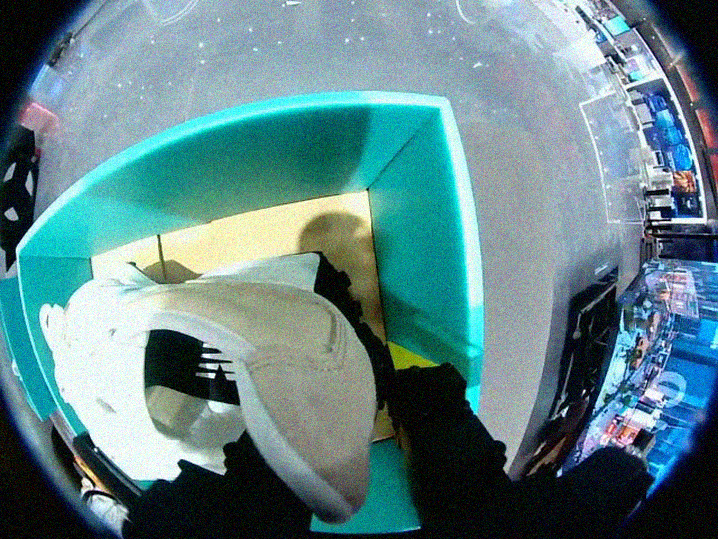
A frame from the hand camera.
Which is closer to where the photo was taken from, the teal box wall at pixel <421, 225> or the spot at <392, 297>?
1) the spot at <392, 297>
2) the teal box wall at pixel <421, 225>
2)
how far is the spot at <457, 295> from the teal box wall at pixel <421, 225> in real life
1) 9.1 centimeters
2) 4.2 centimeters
2)
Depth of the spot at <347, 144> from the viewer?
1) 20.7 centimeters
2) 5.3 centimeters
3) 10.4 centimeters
3)
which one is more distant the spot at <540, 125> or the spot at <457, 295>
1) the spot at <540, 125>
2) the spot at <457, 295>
1)
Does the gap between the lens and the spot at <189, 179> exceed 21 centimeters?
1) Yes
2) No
2)
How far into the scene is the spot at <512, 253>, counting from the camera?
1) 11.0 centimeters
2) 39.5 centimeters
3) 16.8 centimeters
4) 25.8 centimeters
4)
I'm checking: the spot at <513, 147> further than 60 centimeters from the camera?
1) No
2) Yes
1)
